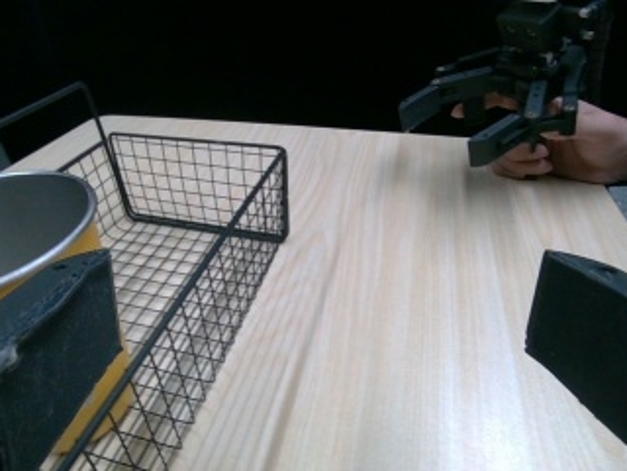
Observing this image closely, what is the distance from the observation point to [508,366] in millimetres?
243

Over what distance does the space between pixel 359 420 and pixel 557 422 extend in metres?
0.097

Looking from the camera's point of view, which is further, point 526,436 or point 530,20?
point 530,20

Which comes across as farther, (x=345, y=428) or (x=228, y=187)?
(x=228, y=187)

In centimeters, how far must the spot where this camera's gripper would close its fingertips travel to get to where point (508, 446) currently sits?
15.8

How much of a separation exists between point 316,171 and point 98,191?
0.215 meters

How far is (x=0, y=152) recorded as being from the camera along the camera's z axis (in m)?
2.012

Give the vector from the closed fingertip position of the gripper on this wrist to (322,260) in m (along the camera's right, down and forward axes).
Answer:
(0.004, 0.011, 0.203)

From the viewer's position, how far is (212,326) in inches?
10.41

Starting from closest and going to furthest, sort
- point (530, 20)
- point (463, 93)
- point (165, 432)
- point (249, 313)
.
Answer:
point (165, 432) → point (249, 313) → point (530, 20) → point (463, 93)

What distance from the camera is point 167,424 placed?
211 mm

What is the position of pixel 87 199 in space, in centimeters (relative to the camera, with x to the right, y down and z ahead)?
(-9.3, -1.5, 16.9)

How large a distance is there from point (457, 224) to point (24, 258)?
0.987 feet

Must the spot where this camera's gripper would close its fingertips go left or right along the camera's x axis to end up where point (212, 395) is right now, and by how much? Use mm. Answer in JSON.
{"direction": "left", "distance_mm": 56}

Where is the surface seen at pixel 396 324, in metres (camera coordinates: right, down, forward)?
(0.051, 0.055, 0.267)

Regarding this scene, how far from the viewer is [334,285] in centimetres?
29.5

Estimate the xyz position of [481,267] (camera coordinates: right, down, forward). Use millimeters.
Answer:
(118, 23, 310)

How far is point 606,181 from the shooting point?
1.310ft

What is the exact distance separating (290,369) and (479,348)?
0.110 meters

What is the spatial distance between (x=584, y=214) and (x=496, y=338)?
174mm

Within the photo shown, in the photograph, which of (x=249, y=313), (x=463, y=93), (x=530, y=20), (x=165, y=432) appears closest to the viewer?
(x=165, y=432)

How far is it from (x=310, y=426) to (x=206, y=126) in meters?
0.415

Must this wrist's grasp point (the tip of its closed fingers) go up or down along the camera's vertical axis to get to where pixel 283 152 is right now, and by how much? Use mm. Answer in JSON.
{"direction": "up", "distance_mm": 63}

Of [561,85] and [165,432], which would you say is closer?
[165,432]

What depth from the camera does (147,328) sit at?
0.259m

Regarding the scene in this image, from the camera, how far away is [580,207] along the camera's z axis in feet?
1.224

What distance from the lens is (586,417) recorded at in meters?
0.219
